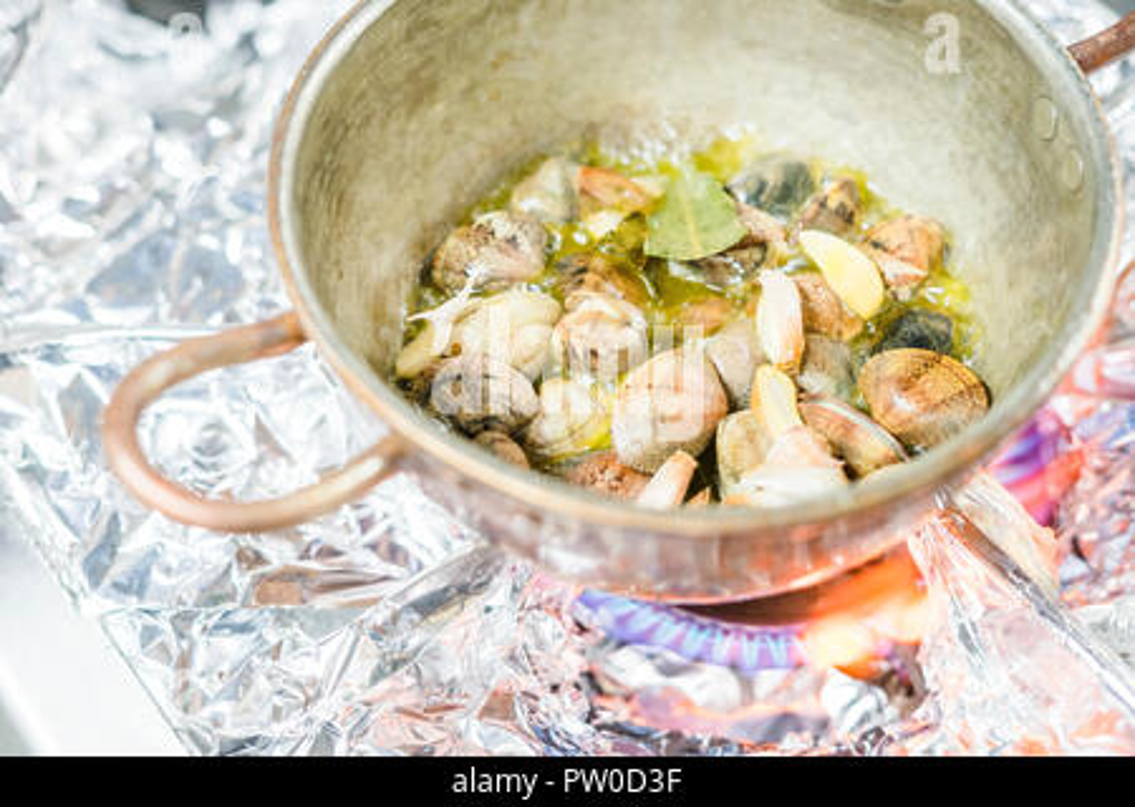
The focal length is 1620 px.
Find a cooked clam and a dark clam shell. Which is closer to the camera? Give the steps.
Cooked clam: at (921, 394), depth: about 50.2 cm
Dark clam shell: at (775, 185), depth: about 57.2 cm
Compare the depths: 50.2 < 57.2
Closer: cooked clam
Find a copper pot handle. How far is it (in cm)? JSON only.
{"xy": [225, 510], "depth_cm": 43.2}
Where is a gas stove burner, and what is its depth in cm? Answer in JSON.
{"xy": [783, 624], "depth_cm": 51.8}
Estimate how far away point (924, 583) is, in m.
0.530
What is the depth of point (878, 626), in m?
0.520
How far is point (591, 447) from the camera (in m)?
0.524
